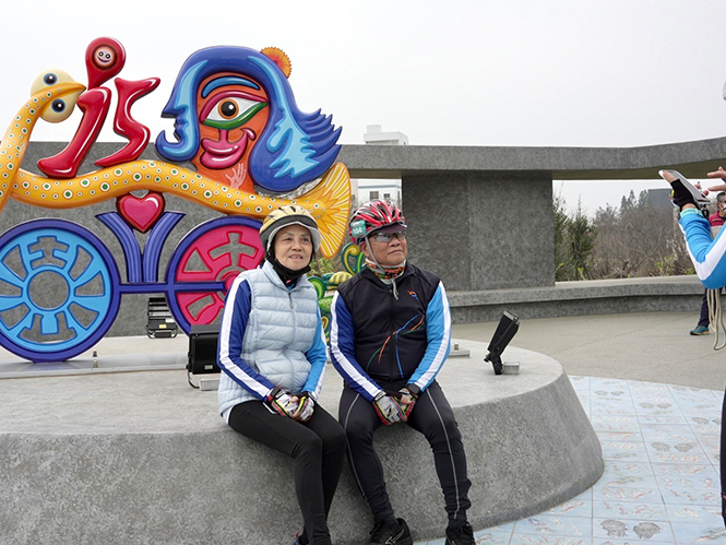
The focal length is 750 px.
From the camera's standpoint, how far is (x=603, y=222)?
25.1 m

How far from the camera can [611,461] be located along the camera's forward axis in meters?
4.86

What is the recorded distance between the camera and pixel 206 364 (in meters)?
4.83

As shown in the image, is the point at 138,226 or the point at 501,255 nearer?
the point at 138,226

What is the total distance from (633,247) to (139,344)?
1705 centimetres

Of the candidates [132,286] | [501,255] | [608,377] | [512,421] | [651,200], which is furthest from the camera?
[651,200]

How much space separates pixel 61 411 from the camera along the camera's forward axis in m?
4.04

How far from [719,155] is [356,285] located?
10847 mm

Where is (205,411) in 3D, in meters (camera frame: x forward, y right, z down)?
(4.03, -0.85, 0.75)

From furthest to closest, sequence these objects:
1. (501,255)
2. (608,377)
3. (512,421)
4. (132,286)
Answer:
(501,255), (608,377), (132,286), (512,421)

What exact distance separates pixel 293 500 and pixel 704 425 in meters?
3.63

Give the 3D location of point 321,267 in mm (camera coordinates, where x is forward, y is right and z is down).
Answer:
(9669, -540, -72)

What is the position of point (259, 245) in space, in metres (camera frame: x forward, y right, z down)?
(5.85, -0.82, -0.22)

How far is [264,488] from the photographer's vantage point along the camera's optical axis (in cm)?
342

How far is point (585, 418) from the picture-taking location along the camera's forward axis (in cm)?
484

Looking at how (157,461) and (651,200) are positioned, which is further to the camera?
(651,200)

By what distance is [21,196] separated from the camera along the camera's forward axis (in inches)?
217

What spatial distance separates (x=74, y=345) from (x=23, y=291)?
0.56 m

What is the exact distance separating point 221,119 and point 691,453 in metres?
4.12

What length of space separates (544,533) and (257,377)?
5.19 ft

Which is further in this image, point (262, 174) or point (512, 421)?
point (262, 174)

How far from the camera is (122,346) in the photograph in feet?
22.5

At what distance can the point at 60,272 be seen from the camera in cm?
550
